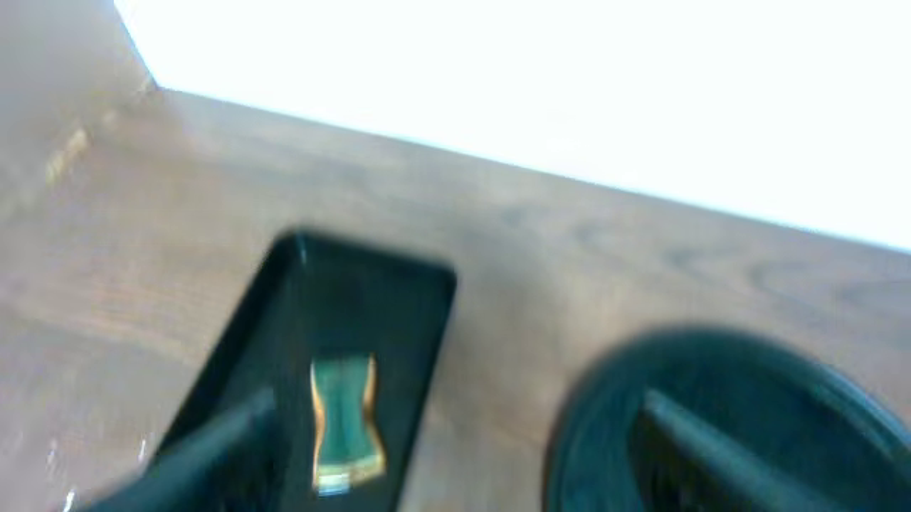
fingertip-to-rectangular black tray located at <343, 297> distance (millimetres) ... 391
